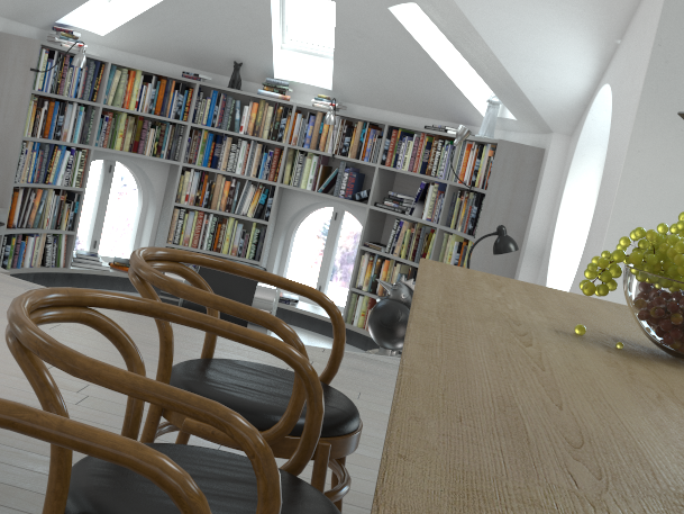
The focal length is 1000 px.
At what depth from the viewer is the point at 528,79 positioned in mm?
6507

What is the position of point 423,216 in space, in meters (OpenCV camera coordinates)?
(0.71, -0.35, 8.71)

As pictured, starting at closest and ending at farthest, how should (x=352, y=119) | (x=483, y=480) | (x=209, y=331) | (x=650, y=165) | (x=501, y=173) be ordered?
(x=483, y=480) < (x=209, y=331) < (x=650, y=165) < (x=501, y=173) < (x=352, y=119)

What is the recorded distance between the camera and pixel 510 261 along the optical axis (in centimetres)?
750

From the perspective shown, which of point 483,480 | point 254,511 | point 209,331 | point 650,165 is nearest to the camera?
point 483,480

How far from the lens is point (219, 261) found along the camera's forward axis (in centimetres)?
251

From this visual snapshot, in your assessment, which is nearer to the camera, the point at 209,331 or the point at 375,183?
the point at 209,331

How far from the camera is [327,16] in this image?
22209mm

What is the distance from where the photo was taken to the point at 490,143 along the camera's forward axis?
800 centimetres

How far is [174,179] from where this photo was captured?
9.30 meters

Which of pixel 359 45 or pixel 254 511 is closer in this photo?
pixel 254 511

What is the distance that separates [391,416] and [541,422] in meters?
0.22

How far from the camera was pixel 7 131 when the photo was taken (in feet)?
25.5

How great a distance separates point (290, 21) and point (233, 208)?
13707 mm

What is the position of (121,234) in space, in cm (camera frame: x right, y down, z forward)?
(-631, -64, 2828)

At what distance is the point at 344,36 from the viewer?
8686 millimetres

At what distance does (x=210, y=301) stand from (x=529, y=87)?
495 cm

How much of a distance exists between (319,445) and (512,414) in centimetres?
97

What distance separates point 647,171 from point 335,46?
449cm

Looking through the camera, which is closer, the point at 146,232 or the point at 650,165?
the point at 650,165

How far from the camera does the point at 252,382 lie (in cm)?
228

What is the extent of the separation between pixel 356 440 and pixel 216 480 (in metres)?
0.67

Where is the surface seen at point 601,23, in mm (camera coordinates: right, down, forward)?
(1483, -1338, 5724)
